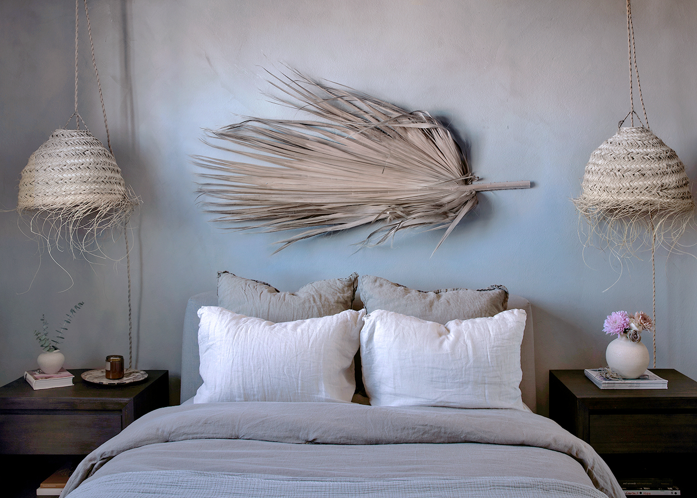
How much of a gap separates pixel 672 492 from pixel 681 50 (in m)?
1.93

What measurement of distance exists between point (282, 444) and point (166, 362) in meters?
1.22

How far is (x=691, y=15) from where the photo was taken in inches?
92.7

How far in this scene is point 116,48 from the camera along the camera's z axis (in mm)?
2505

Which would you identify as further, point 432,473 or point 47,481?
point 47,481

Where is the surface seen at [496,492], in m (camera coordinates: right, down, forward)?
(0.36, 0.59, 1.25)

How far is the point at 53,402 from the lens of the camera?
2.07 meters

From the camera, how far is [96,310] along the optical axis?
255 cm

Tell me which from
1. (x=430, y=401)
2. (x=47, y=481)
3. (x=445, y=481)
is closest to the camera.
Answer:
(x=445, y=481)

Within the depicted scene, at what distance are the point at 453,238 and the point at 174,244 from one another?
4.40ft

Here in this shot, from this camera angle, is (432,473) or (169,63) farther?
(169,63)

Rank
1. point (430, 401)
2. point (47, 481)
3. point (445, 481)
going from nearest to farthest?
point (445, 481) < point (430, 401) < point (47, 481)

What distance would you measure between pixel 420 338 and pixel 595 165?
41.1 inches

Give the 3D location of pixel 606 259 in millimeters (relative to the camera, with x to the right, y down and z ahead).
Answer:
(1207, 48, 2409)

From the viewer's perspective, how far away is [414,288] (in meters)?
2.45

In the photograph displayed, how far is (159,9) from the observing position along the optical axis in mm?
2483

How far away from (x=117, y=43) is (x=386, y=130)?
1.37 meters

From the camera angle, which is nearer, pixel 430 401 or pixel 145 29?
pixel 430 401

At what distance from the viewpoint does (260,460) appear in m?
1.40

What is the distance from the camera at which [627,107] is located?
2.37 metres

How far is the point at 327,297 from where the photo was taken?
214 cm

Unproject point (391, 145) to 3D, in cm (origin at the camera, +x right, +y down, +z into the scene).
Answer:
(20, -49, 243)

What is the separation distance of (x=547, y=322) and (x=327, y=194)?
120 centimetres
